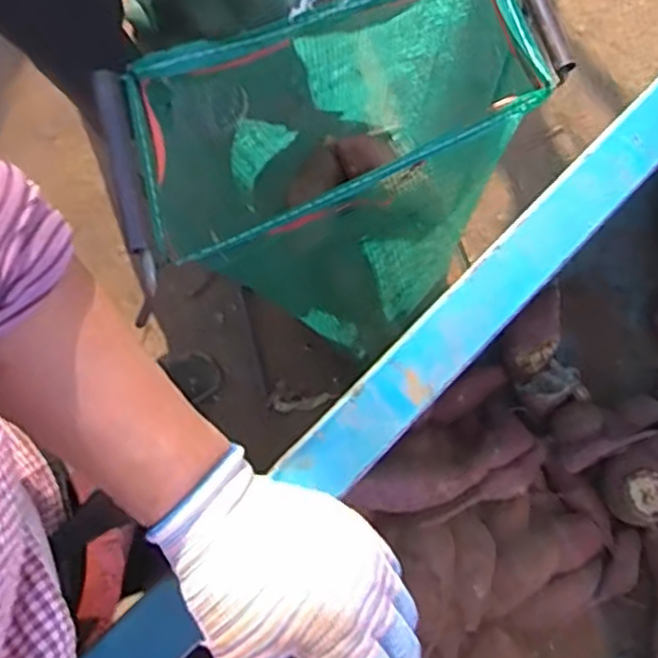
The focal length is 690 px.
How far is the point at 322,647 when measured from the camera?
0.313 m

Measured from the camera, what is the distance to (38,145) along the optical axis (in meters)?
1.342

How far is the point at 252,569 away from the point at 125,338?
0.392 ft

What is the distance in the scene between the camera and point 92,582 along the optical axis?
61.4 centimetres

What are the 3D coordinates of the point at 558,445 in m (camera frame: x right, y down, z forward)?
(0.205, 0.098, 0.602)

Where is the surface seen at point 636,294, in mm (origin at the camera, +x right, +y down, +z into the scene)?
(310, -38, 660)

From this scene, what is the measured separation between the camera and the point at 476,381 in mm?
646

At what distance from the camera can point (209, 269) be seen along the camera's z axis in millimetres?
1284

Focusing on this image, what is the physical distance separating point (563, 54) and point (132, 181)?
37.7 cm

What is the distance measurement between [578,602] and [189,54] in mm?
592

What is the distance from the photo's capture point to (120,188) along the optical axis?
1.886 feet

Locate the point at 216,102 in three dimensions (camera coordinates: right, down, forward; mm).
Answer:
(-204, -437, 1303)

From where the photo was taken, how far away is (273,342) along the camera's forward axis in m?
1.223

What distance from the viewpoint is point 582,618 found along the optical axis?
608 millimetres

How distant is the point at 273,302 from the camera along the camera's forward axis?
1.236 metres
